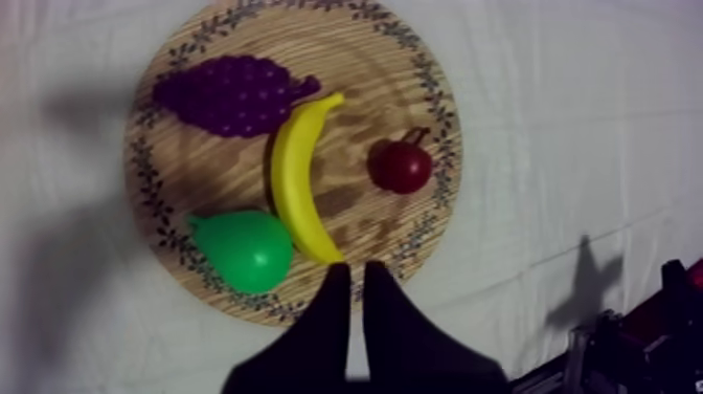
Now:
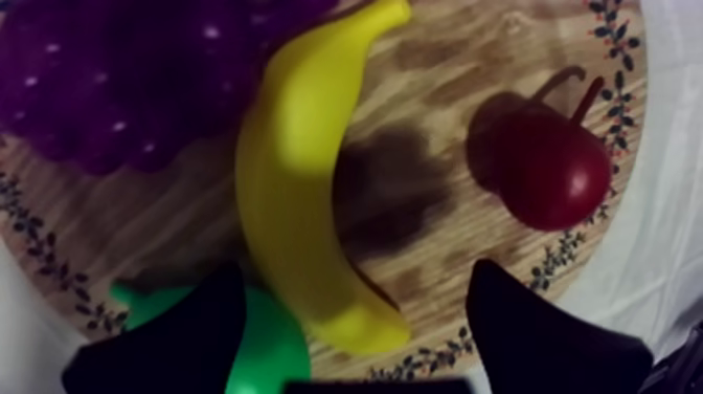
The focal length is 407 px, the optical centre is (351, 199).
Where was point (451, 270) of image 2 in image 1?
[363, 231]
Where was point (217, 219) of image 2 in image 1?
[251, 184]
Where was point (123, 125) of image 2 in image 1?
[246, 113]
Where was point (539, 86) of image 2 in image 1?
[401, 137]
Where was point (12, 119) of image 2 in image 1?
[191, 103]
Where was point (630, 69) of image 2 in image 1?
[449, 128]
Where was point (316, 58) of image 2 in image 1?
[309, 110]
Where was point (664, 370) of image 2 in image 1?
[559, 375]
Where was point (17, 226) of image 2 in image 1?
[139, 171]
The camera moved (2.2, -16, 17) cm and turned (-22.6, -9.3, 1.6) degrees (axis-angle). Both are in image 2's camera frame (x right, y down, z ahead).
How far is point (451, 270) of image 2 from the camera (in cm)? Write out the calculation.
Same point in image 1: (363, 231)
Lens distortion: small
Corrected for the turn = (363, 231) rotated by (22.6, 9.3, -1.6) degrees = (432, 63)
Shift in y = 63 - 270 = -207 px
Pixels from centre = 63 - 199 = -136 px
Depth = (focal length · move down - pixels from centre · move ahead) / shift = (407 · (-16) - (-136) · 17) / (-207) = (-6512 - (-2312)) / (-207) = -4200 / (-207) = 20.3 cm
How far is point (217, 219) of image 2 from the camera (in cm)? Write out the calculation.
Same point in image 1: (251, 184)
Lens distortion: small
Corrected for the turn = (251, 184) rotated by (22.6, 9.3, -1.6) degrees = (311, 17)
Shift in y = 17 - 219 = -202 px
Pixels from centre = 17 - 199 = -182 px
Depth = (focal length · move down - pixels from centre · move ahead) / shift = (407 · (-16) - (-182) · 17) / (-202) = (-6512 - (-3094)) / (-202) = -3418 / (-202) = 16.9 cm
